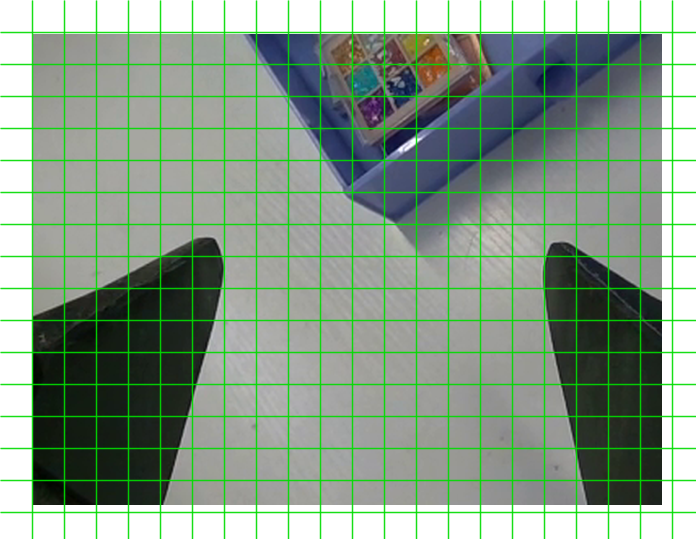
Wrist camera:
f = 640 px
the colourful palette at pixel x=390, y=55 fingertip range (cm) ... 21.5
